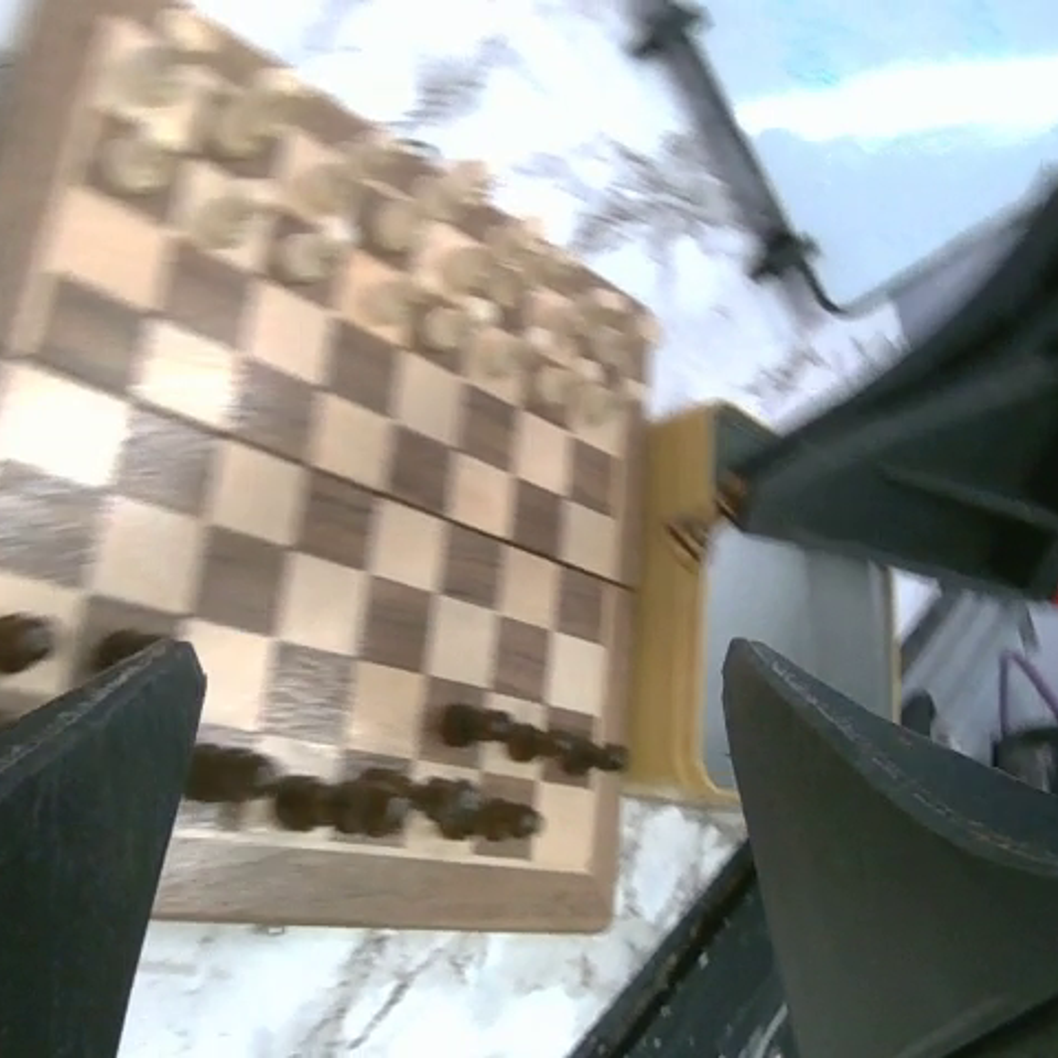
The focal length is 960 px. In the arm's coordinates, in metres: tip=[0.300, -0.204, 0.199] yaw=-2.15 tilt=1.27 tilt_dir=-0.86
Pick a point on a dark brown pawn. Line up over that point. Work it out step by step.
Dark brown pawn: pixel (18, 633)
Going straight down, the gripper lands at: (91, 730)
Gap right in the picture ≈ -0.024 m
Gap up in the picture ≈ 0.022 m
Picture right, in the arm's axes = (cos(yaw), sin(yaw)) = (cos(-2.15), sin(-2.15)) = (-0.547, -0.837)
Picture up, in the arm's axes = (-sin(yaw), cos(yaw)) = (0.837, -0.547)
Move = gap right × picture right + gap up × picture up = -0.024 × (-0.547, -0.837) + 0.022 × (0.837, -0.547) = (0.032, 0.008) m
Target = tip + move = (0.300, -0.204) + (0.032, 0.008) = (0.332, -0.196) m
Distance to move = √(0.032² + 0.008²) = 0.033 m
Lined up already (within 0.02 m)? 0.033 ≥ 0.02, so no
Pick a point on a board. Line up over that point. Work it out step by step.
Board: pixel (272, 417)
Going straight down, the gripper lands at: (91, 730)
Gap right in the picture ≈ 0.045 m
Gap up in the picture ≈ 0.103 m
Picture right, in the arm's axes = (cos(yaw), sin(yaw)) = (cos(-2.15), sin(-2.15)) = (-0.547, -0.837)
Picture up, in the arm's axes = (-sin(yaw), cos(yaw)) = (0.837, -0.547)
Move = gap right × picture right + gap up × picture up = 0.045 × (-0.547, -0.837) + 0.103 × (0.837, -0.547) = (0.062, -0.094) m
Target = tip + move = (0.300, -0.204) + (0.062, -0.094) = (0.362, -0.298) m
Distance to move = √(0.062² + (-0.094)²) = 0.113 m
Lined up already (within 0.02 m)? 0.113 ≥ 0.02, so no
